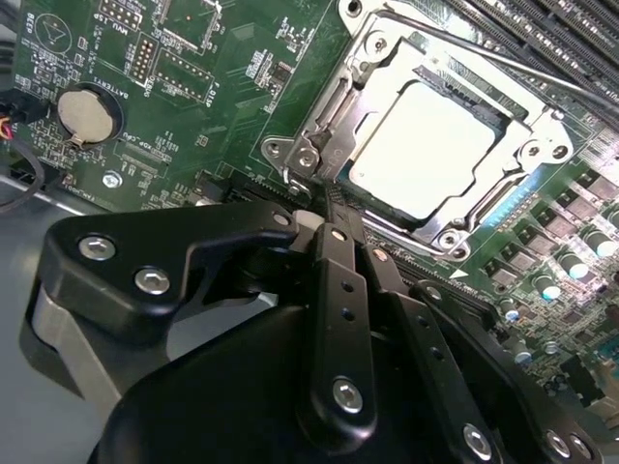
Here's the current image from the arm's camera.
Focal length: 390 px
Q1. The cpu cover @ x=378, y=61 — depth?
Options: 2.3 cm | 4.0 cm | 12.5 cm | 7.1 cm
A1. 12.5 cm

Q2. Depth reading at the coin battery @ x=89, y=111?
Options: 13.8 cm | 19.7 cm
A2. 13.8 cm

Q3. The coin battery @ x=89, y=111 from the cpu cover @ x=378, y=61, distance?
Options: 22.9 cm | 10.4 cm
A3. 10.4 cm

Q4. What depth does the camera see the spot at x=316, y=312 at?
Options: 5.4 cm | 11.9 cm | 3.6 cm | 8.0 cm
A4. 8.0 cm

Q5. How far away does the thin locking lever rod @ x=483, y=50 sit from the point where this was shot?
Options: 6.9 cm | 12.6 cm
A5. 12.6 cm

